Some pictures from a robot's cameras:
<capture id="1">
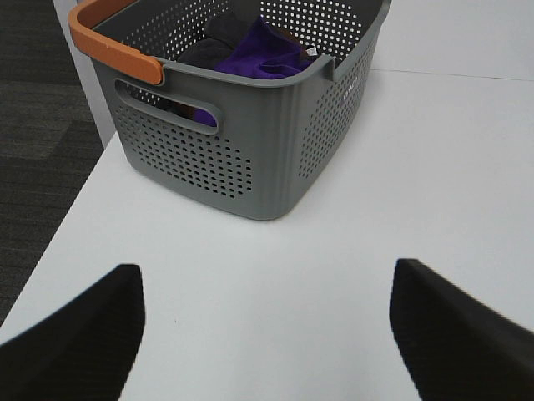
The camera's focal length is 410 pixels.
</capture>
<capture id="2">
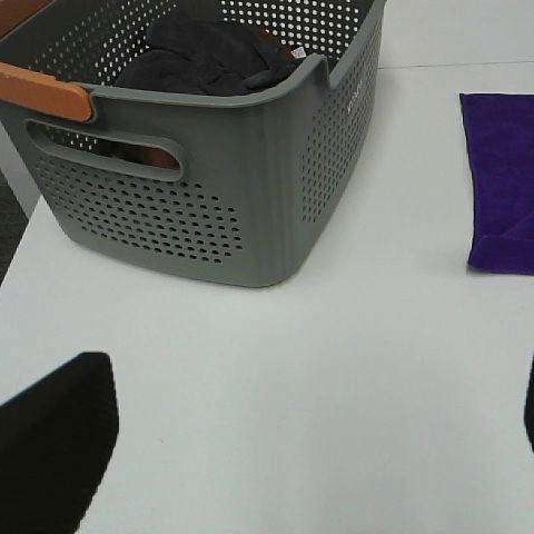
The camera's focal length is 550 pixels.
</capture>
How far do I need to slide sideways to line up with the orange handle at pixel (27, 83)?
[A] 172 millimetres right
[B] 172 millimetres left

B

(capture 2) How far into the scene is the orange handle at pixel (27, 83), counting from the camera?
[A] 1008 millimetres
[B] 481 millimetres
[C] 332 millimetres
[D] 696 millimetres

C

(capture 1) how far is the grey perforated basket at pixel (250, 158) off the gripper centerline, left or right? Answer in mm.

10 millimetres left

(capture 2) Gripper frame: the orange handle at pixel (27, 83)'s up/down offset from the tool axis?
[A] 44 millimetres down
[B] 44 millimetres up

B

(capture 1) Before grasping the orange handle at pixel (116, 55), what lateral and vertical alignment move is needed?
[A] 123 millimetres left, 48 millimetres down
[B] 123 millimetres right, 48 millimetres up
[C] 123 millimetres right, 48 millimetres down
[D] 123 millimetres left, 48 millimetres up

D

